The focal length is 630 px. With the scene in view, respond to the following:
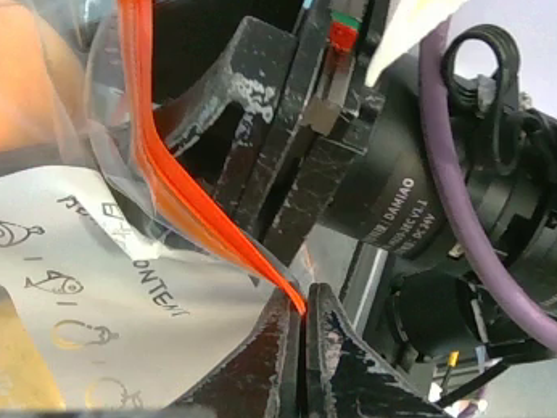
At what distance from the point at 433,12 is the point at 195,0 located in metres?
0.090

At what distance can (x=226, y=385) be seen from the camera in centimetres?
8.8

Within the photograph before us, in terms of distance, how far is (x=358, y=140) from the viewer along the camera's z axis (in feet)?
0.464

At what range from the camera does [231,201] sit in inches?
6.09

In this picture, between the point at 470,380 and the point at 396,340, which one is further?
the point at 470,380

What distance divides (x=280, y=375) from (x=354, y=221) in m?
0.088

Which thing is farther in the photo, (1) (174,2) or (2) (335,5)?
(1) (174,2)

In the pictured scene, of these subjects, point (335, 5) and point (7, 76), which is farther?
point (7, 76)

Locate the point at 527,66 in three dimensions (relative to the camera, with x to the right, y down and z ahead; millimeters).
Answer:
(255, -146, 630)

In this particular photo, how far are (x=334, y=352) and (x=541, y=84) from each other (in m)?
0.623

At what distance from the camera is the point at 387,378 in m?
0.090

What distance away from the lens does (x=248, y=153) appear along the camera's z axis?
0.146 metres

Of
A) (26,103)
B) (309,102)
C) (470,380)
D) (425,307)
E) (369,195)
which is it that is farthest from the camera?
(470,380)

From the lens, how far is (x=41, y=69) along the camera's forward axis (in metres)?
0.197

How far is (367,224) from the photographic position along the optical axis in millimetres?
174

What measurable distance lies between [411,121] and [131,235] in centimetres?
8.1

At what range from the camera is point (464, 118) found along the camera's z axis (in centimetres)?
17.0

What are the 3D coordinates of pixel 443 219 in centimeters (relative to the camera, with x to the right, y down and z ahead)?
(4.5, 0.3, 17.0)

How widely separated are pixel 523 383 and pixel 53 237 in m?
0.512

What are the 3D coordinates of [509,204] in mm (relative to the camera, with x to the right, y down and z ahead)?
(63, -1, 167)

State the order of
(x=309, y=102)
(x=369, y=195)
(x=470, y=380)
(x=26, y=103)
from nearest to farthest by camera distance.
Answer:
1. (x=309, y=102)
2. (x=369, y=195)
3. (x=26, y=103)
4. (x=470, y=380)

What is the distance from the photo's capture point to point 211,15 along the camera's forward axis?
0.654 feet

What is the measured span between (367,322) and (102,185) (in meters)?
0.308
